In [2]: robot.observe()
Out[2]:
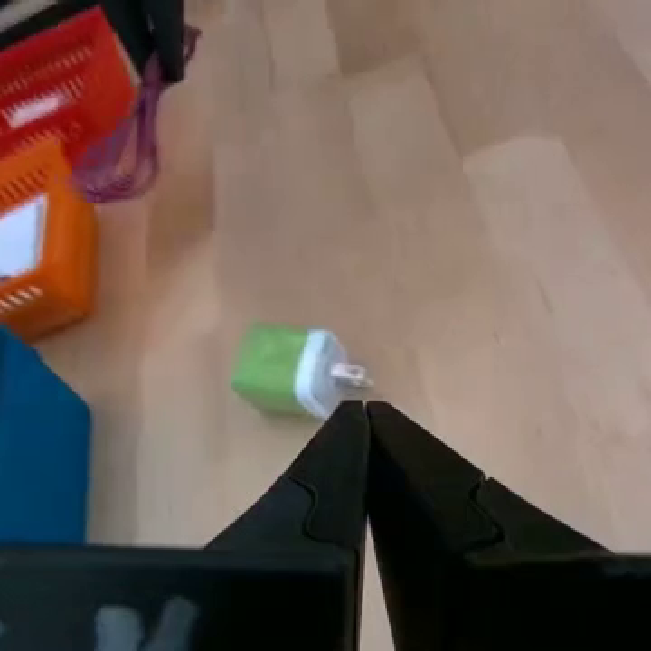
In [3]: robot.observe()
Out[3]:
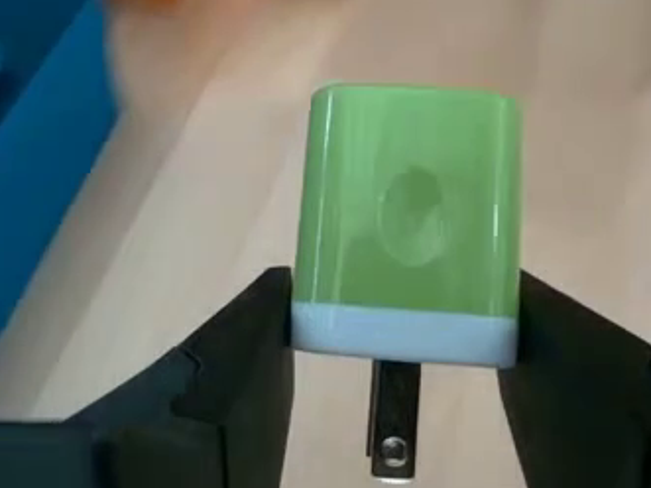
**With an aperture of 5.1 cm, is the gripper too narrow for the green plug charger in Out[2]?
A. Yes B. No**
B. No

